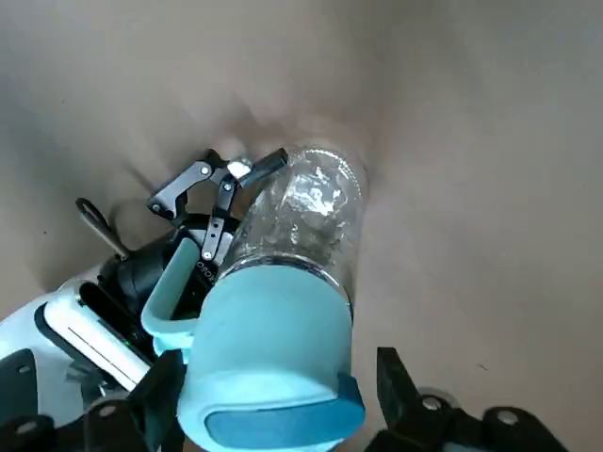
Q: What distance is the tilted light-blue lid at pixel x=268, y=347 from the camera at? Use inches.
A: Somewhere near 4.6 inches.
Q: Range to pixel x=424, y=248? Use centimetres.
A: Looks like 30.4 centimetres.
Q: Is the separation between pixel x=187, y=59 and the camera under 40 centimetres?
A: yes
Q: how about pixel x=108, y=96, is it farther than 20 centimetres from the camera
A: yes
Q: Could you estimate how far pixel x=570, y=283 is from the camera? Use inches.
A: The depth is 11.7 inches.
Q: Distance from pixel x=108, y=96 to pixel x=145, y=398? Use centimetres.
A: I'd say 26.6 centimetres.
